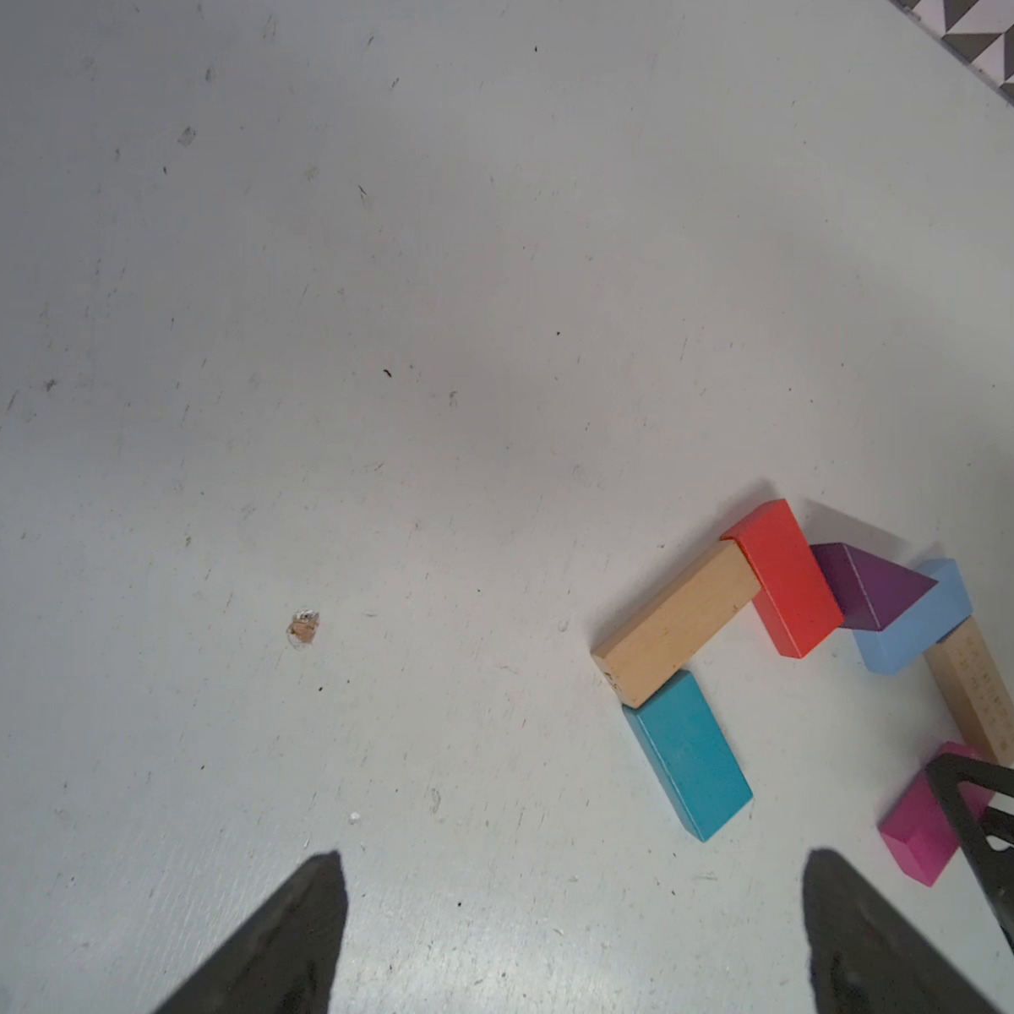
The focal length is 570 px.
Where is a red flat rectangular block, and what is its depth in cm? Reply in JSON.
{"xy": [788, 580], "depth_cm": 24.9}
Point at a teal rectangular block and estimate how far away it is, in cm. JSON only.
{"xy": [691, 757], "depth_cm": 23.2}
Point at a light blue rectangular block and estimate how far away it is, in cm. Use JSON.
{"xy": [913, 619], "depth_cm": 27.1}
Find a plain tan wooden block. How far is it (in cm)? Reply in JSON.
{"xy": [675, 624], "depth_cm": 23.3}
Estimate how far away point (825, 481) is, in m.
0.281
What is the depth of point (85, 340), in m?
0.187
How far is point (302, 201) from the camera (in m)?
0.211
